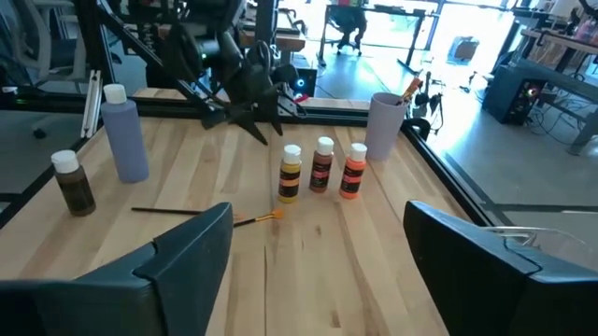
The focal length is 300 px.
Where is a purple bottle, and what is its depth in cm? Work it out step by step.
Location: (119, 107)
Endpoints: (112, 84), (136, 181)
Span in pixels = √((136 − 112)² + (181 − 84)²) = 100 px
Real span ≈ 16.6 cm
Distance = focal length × real span / span in pixels = 300 × 16.6 / 100 = 49.8 cm
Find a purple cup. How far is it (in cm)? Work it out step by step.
Location: (387, 113)
Endpoints: (377, 160), (391, 94)
Span in pixels = √((391 − 377)² + (160 − 94)²) = 67 px
Real span ≈ 14.2 cm
Distance = focal length × real span / span in pixels = 300 × 14.2 / 67 = 63.6 cm
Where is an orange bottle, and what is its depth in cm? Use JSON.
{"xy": [356, 160], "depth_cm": 50.3}
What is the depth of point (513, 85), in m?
2.997
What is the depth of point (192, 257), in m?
0.073
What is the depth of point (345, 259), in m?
0.428
